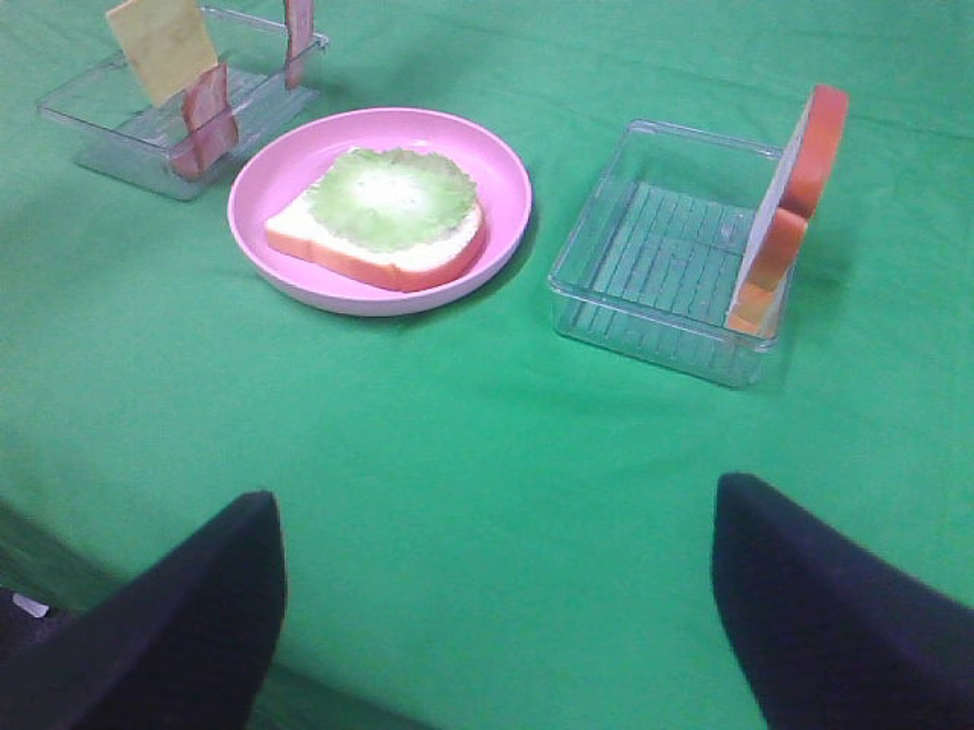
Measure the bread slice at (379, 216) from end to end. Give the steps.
True size ≈ 13.5 cm
Edge pixels: (288, 203), (484, 232)
Apparent size = √((484 − 288)² + (232 − 203)²) = 198 px
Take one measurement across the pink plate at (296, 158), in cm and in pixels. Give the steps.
True size ≈ 20.1 cm
Edge pixels: (229, 212), (528, 212)
Apparent size = 528 − 229 = 299 px
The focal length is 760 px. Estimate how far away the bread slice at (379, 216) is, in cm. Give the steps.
Distance = focal length × true size / apparent size = 760 × 13.5 / 198 = 51.8 cm
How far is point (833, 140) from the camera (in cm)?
40.0
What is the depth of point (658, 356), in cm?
45.6
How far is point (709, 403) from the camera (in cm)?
44.1
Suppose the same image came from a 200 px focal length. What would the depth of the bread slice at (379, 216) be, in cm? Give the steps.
Distance = focal length × true size / apparent size = 200 × 13.5 / 198 = 13.6 cm
